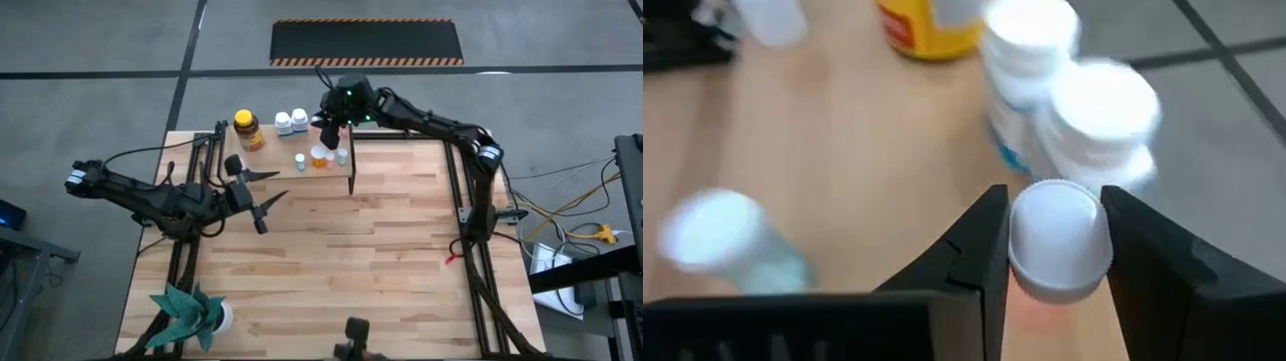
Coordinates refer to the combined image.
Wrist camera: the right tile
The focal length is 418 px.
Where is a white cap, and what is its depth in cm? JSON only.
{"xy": [1062, 245], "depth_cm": 9.4}
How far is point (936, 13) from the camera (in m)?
0.255
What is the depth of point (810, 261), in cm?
20.1
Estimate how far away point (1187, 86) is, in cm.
159.3
